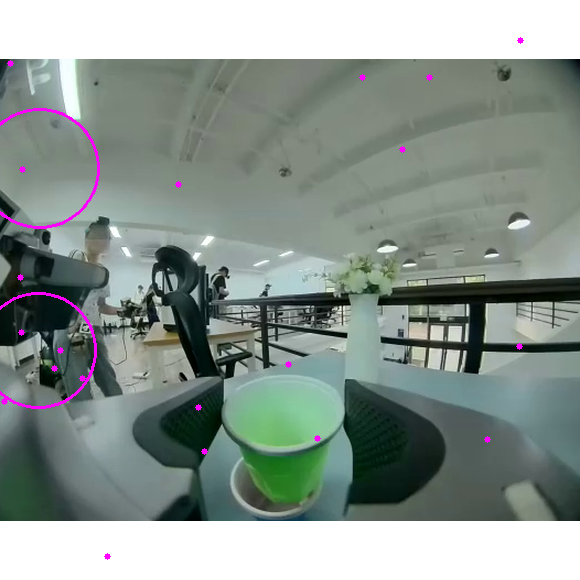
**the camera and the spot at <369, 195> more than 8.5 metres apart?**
nope

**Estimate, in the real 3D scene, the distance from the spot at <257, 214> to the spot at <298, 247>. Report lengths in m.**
1.33 metres

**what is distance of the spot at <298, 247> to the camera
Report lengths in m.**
4.10 metres

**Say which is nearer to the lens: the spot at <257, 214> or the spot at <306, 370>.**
the spot at <306, 370>

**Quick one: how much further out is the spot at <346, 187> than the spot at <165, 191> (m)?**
1.37 metres

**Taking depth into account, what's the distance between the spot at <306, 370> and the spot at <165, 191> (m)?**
3.06 metres

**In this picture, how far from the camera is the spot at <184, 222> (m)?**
2.30 metres

